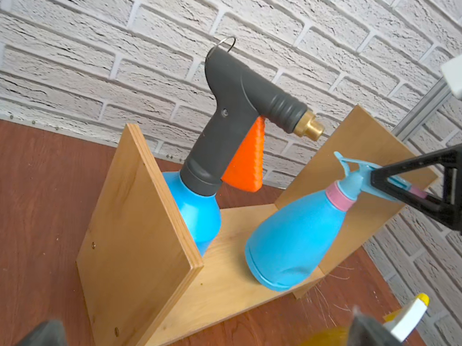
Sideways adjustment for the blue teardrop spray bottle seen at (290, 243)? right by 97 millimeters
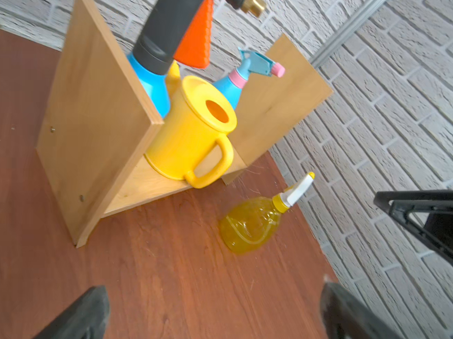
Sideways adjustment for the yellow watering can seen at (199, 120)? left by 21 millimeters
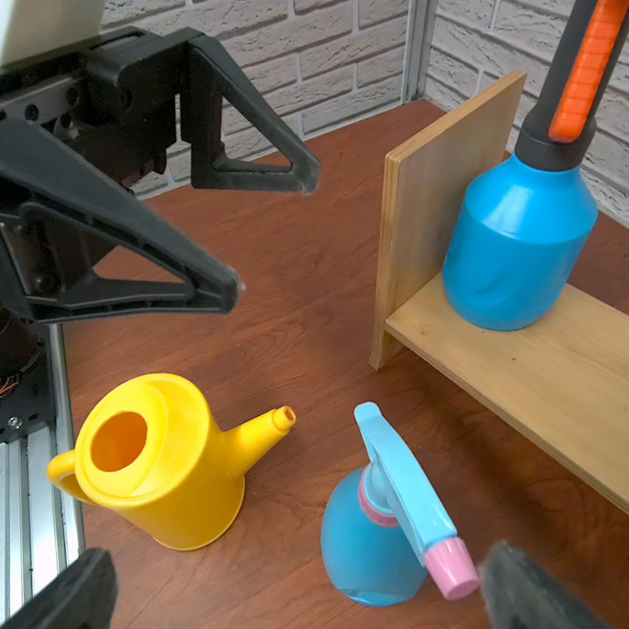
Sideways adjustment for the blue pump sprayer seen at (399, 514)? right by 37 millimeters
